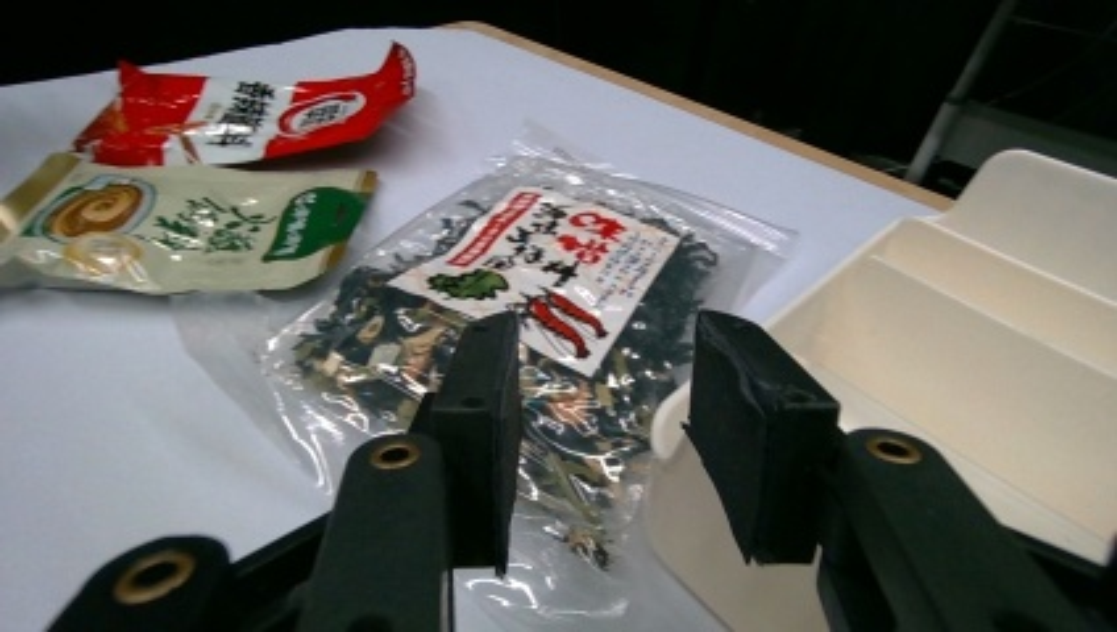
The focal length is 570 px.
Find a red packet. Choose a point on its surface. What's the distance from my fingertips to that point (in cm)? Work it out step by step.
Where the fingertips would meet: at (603, 349), depth ~ 11.2 cm
Red packet: at (180, 119), depth ~ 38.3 cm
Forward = object depth - fingertip depth = 38.3 - 11.2 = 27.1 cm
Right of the fingertips ~ -26.3 cm
Down from the fingertips ~ -13.9 cm
Total distance = sqrt(forward**2 + right**2 + down**2) = sqrt(27.1**2 + (-26.3)**2 + (-13.9)**2) = 40.2 cm
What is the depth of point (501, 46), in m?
0.59
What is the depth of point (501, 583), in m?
0.18
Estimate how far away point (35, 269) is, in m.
0.26
